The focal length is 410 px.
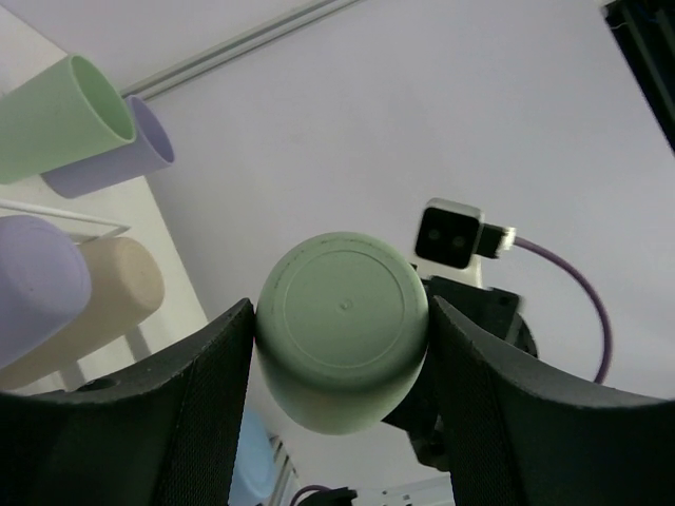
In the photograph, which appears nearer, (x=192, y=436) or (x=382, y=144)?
(x=192, y=436)

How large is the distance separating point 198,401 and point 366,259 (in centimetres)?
6.6

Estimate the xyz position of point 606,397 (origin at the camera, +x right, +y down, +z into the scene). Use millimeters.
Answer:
(39, 21, 61)

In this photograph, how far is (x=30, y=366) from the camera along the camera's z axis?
0.809ft

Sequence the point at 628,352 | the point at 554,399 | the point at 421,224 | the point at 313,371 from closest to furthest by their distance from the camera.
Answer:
the point at 554,399
the point at 313,371
the point at 421,224
the point at 628,352

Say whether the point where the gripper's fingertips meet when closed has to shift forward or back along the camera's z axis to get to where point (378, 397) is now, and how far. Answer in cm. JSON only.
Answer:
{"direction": "back", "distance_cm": 2.1}

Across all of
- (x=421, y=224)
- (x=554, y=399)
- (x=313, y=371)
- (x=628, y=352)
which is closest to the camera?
(x=554, y=399)

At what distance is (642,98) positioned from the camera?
78.9cm

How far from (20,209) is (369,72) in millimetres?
717

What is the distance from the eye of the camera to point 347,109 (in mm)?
804

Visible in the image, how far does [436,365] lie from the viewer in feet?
0.431

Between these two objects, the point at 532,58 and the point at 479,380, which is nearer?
the point at 479,380

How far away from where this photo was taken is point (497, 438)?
0.079 meters

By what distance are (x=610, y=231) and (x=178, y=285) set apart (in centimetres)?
79.6

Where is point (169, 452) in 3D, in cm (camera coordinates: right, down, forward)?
(-3.2, 3.7, 7.6)

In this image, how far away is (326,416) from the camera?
136mm

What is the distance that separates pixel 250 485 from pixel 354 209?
0.611m

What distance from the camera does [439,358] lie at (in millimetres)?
128

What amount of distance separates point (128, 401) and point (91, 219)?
0.779ft

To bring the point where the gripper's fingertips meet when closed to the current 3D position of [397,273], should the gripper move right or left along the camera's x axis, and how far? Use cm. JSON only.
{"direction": "right", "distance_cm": 1.9}

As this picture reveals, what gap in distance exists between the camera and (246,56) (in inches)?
31.83

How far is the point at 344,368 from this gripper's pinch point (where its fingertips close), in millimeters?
32

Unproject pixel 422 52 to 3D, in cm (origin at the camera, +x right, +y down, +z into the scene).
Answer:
(15.4, -39.5, 80.1)

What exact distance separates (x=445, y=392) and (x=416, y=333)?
1.9cm

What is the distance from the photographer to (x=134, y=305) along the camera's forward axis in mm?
250

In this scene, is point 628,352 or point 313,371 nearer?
point 313,371

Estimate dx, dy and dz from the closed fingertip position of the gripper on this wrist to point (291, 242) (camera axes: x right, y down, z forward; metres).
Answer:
(-0.099, -0.041, 0.655)
